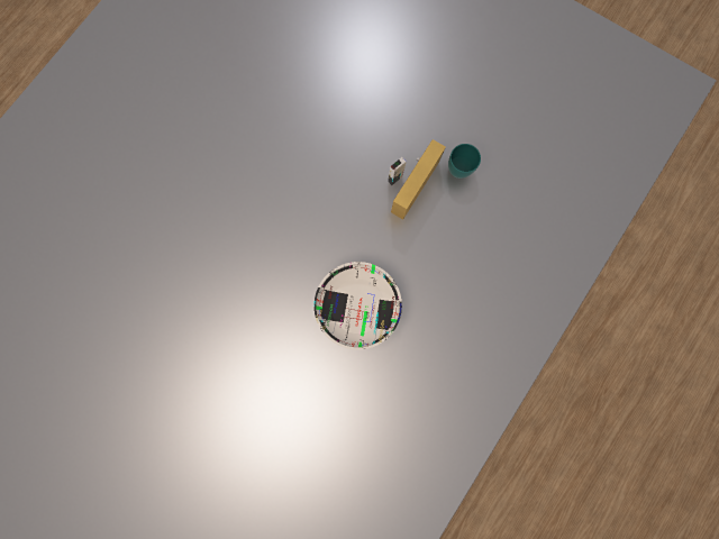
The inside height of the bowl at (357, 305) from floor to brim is 1 inch.
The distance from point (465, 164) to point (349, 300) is 12 inches.
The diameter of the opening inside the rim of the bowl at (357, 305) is 5 inches.
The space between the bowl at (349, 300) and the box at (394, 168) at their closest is 6 inches.
